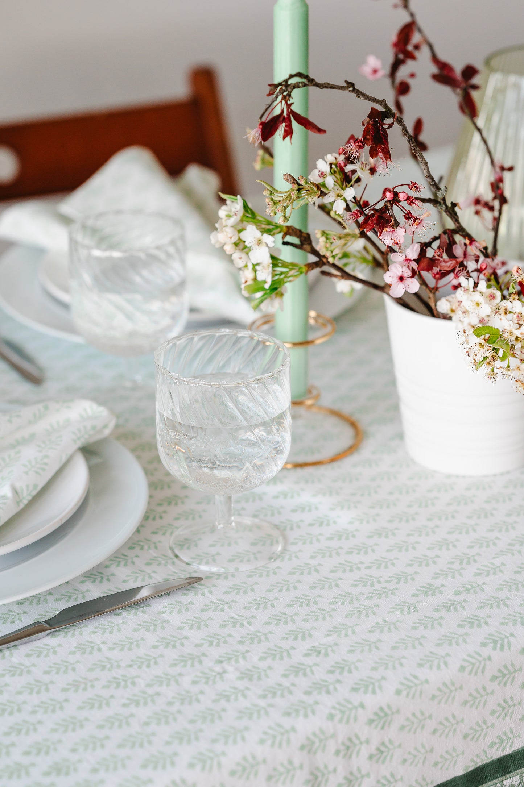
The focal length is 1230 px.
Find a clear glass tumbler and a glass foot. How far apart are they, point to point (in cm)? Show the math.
Clear glass tumbler: pixel (223, 437), depth ≈ 65.5 cm
Glass foot: pixel (228, 545), depth ≈ 70.2 cm
Gap across the image ≈ 6.3 cm
Depth gap = 70.2 - 65.5 = 4.7 cm
Total distance = √(gap across the image² + depth gap²) = √(6.3² + 4.7²) = 7.9 cm
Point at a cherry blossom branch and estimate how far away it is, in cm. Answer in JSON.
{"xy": [387, 114], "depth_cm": 65.2}
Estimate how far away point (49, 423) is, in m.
0.745
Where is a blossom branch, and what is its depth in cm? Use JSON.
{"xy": [333, 265], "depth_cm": 71.7}
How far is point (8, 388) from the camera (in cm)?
87.4
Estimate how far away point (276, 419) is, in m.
0.662
